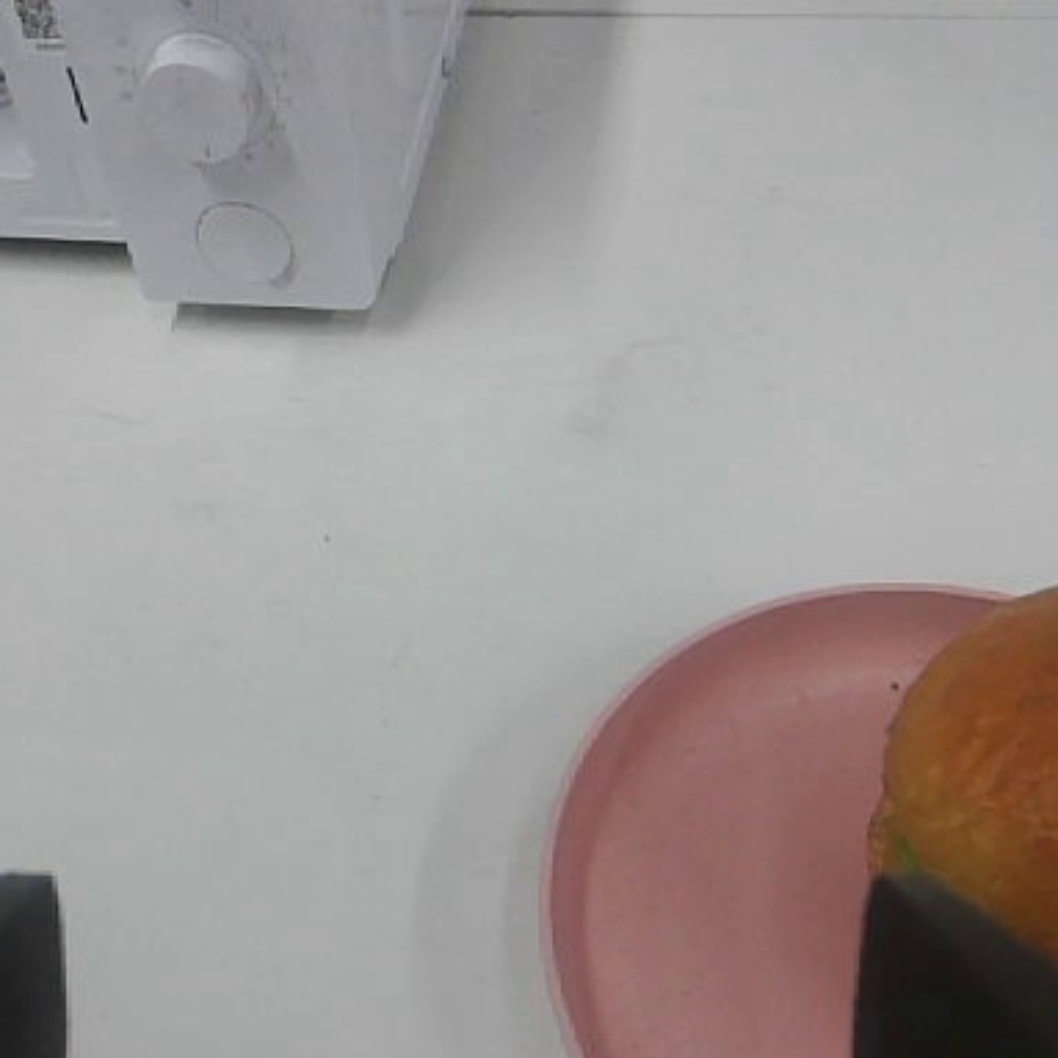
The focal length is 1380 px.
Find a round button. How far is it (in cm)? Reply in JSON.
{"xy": [203, 98], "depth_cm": 44.3}
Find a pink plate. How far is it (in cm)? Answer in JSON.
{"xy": [705, 854], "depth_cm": 38.3}
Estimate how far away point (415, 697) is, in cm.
43.0
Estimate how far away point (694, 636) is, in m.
0.399
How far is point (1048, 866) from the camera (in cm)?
28.8
